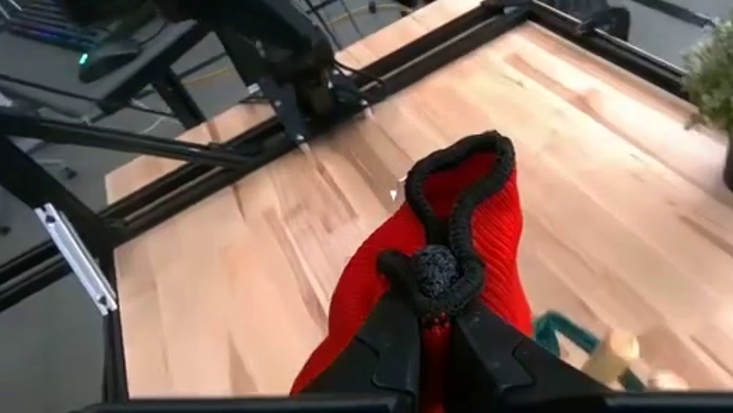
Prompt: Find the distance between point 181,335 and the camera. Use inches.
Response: 20.9

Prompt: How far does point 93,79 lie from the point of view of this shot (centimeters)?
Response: 90.5

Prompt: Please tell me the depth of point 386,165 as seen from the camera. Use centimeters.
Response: 61.1

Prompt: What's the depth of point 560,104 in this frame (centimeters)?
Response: 59.2

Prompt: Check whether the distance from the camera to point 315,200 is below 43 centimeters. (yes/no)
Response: no

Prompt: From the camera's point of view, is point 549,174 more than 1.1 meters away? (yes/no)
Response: no

